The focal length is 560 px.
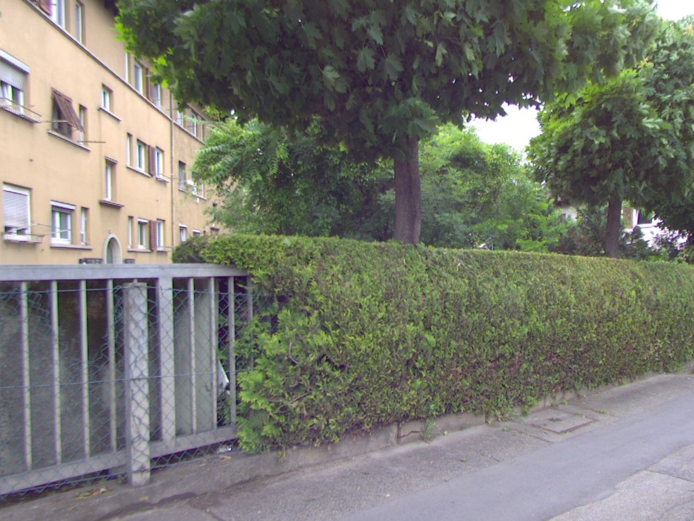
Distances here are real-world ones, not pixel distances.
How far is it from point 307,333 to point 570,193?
6028 millimetres

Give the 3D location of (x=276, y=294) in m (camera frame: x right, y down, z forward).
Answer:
(-0.47, 0.22, 3.76)

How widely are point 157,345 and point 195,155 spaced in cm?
1039

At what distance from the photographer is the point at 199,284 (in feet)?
11.9

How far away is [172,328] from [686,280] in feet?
25.4

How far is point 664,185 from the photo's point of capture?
24.9 ft

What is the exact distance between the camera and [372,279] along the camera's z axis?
412 centimetres

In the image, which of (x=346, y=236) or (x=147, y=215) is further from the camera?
(x=147, y=215)

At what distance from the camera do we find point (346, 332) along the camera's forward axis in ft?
12.8

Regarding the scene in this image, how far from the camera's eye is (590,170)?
7316mm

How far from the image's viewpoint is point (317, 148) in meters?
5.26

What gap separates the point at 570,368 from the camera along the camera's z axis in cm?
611

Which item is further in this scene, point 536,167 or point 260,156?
point 260,156

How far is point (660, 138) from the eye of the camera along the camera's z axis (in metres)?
6.72

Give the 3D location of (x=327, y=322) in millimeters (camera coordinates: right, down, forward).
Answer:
(-129, 415, 3847)

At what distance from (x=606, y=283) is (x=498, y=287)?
2110mm

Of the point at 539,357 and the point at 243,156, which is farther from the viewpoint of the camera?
the point at 243,156

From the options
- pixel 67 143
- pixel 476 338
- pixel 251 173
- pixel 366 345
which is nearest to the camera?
pixel 366 345

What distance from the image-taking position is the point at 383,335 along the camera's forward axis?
162 inches

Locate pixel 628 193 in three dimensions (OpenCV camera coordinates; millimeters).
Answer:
(3665, -844, 7120)

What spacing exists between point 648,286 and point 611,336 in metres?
1.14

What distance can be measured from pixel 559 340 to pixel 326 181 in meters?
8.33

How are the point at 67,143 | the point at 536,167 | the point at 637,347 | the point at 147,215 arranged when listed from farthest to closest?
the point at 147,215, the point at 67,143, the point at 536,167, the point at 637,347
